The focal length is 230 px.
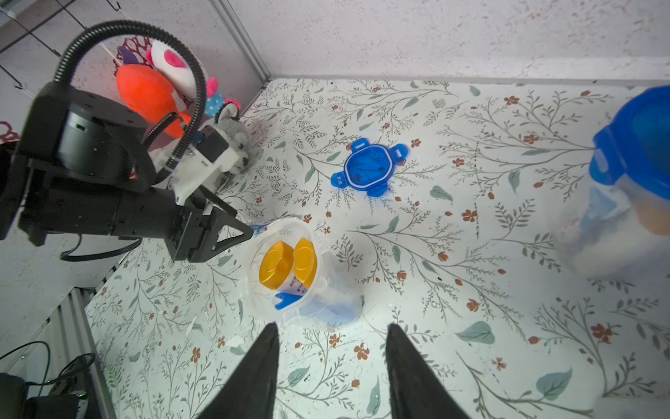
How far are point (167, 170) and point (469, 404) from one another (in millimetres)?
371

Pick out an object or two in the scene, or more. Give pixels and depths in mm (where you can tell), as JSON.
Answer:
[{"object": "lidded jar", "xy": [634, 163]}, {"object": "open clear jar", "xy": [290, 269]}, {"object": "loose blue four-tab lid", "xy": [369, 169], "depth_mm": 394}]

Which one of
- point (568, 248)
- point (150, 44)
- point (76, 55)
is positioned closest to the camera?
point (76, 55)

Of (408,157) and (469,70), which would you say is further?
(469,70)

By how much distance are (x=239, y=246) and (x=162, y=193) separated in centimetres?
18.8

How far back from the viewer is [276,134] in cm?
55.6

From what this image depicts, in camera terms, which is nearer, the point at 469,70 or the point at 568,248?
the point at 568,248

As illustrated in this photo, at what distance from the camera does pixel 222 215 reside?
0.952 ft

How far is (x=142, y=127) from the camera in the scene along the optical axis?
0.682 ft

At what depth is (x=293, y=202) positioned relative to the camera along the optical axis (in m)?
0.426

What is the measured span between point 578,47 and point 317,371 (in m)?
0.540

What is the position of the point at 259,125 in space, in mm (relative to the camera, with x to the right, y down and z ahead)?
(-189, -194, 608)

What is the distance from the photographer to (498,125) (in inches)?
13.45

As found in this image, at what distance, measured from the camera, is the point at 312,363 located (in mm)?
283

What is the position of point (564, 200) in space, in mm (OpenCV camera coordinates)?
(264, -5, 265)

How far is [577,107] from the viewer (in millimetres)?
310

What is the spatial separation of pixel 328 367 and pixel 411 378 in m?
0.246

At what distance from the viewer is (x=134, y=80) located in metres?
0.478
